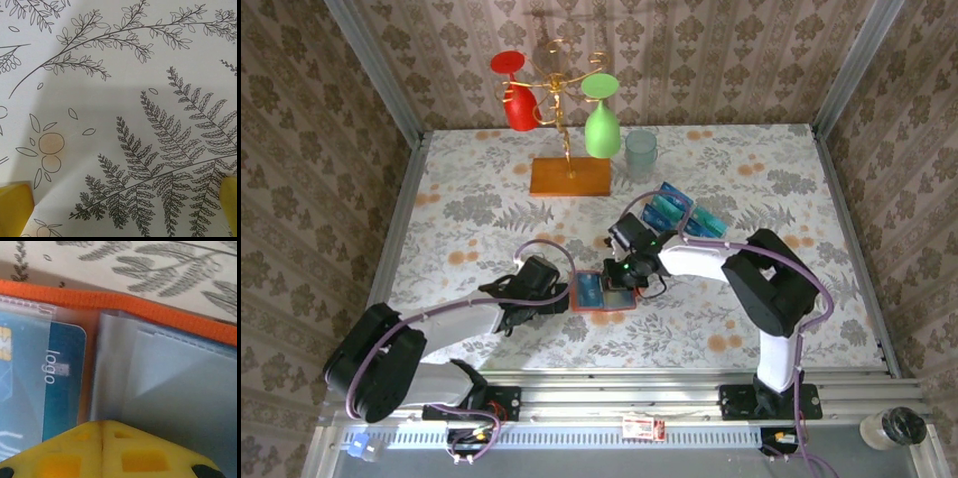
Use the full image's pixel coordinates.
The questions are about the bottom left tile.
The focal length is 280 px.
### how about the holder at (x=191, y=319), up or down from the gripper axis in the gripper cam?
Move up in the image.

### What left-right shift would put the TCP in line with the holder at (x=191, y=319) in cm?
Estimate: 2.3 centimeters to the right.

